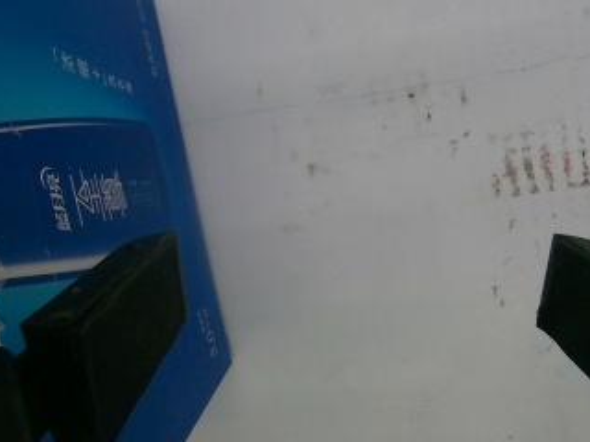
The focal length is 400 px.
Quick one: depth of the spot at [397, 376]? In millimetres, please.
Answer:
271
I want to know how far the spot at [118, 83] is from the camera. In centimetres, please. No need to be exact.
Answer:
19
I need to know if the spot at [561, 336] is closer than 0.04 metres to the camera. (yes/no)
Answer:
No.
